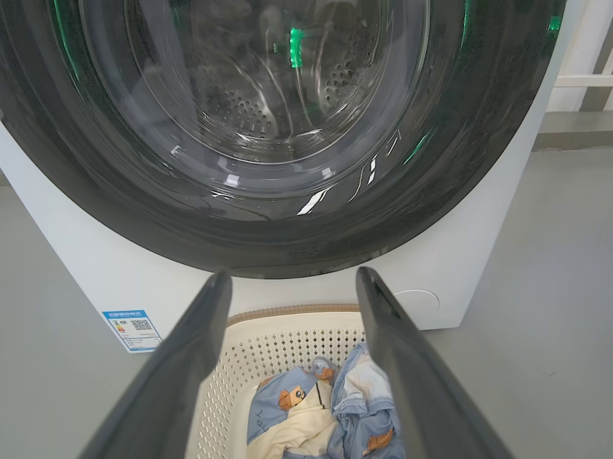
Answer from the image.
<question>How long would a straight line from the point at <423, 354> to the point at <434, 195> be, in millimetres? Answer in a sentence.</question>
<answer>The distance separating the point at <423, 354> and the point at <434, 195> is roughly 264 mm.</answer>
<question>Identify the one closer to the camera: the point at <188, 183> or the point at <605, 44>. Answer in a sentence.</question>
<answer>Of the point at <188, 183> and the point at <605, 44>, nearest the camera position is the point at <188, 183>.</answer>
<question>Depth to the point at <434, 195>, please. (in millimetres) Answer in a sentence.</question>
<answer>Along the camera's viewing axis, the point at <434, 195> is 309 mm out.</answer>
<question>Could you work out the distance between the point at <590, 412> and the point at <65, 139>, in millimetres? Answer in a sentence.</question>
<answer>The Euclidean distance from the point at <590, 412> to the point at <65, 139> measures 712 mm.</answer>
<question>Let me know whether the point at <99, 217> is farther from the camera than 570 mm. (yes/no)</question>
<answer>no</answer>
